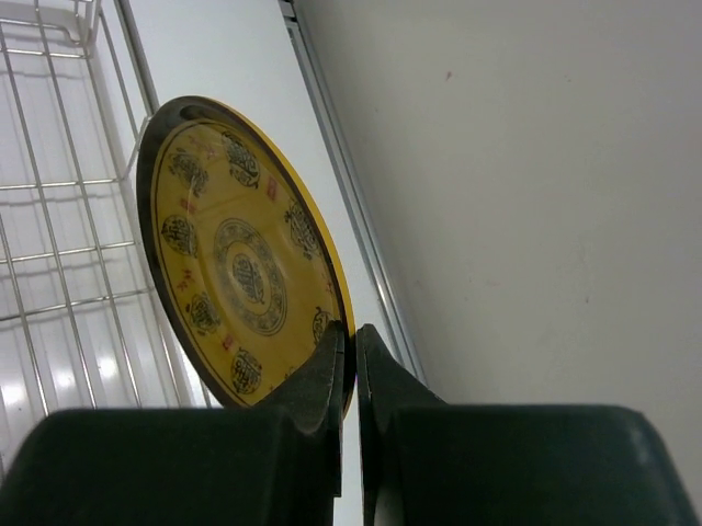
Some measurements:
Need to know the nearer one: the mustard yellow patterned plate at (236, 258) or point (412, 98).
the mustard yellow patterned plate at (236, 258)
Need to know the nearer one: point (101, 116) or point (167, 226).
point (167, 226)
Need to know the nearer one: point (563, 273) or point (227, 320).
point (227, 320)
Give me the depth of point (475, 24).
40.5 centimeters
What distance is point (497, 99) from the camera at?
40.4 centimeters
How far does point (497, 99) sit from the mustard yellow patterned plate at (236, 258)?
32.0 centimeters
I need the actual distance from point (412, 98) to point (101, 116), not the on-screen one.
31.0 centimeters
